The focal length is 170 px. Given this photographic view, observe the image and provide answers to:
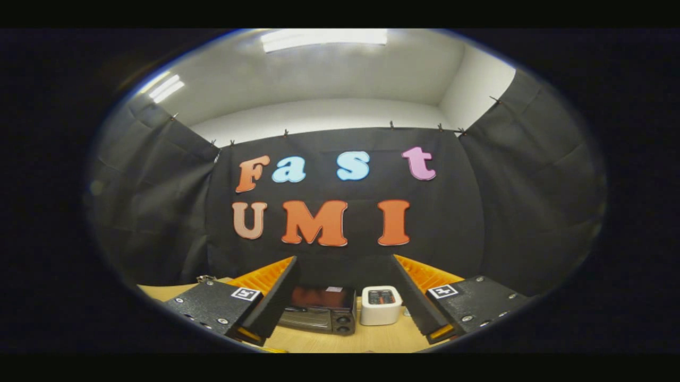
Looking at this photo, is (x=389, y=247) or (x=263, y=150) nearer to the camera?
(x=389, y=247)

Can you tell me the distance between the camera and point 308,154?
110.5 cm

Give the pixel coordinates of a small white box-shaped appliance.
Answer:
[381,305]

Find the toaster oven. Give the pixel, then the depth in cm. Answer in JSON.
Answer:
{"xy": [320, 312], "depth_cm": 35.5}

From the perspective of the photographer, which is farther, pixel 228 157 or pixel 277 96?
pixel 277 96

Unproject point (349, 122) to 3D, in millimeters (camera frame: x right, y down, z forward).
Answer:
(68, -1184, 2181)

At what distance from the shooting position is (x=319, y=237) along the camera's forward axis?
2.985 feet

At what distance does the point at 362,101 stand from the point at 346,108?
0.345 meters

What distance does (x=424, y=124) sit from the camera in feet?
7.329

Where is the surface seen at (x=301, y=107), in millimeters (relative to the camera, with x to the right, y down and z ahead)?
(-672, -1612, 2293)

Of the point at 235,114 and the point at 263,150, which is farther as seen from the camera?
the point at 235,114

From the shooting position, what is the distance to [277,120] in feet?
7.209

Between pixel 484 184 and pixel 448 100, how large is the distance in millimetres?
2231

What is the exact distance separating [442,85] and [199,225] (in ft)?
11.933

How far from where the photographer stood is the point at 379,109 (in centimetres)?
230.3

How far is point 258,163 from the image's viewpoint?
43.97 inches

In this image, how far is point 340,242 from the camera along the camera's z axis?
2.927ft

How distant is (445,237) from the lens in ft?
2.786

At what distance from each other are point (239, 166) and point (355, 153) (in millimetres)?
878

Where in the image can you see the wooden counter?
[340,340]
